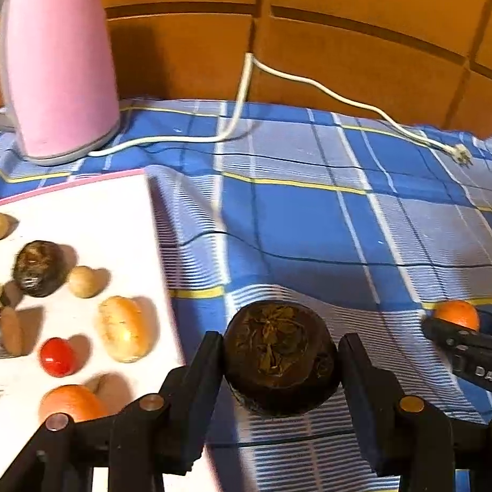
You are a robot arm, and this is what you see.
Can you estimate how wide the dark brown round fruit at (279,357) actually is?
3.9 cm
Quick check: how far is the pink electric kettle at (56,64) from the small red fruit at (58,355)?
28.9 cm
